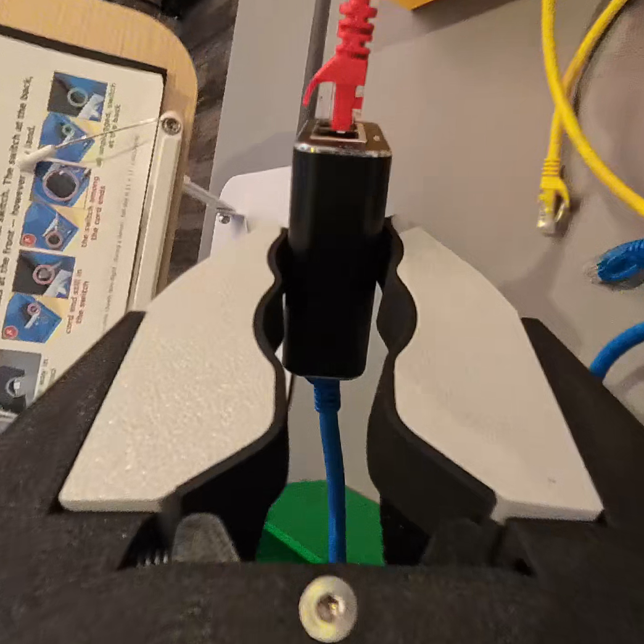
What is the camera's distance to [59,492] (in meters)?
0.068

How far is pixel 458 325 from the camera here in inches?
3.62

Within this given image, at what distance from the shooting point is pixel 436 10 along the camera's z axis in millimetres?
328

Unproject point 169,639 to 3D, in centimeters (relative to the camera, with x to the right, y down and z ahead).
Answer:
(-1.4, 2.9, 5.2)

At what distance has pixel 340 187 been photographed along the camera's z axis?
10.3 centimetres

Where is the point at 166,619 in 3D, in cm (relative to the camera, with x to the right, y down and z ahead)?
(-1.5, 2.8, 5.3)

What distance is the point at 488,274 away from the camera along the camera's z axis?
29.0 cm

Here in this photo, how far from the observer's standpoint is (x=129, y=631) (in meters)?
0.052

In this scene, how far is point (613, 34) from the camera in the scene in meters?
0.239

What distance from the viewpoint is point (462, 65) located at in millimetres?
310

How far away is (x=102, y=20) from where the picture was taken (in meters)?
0.306
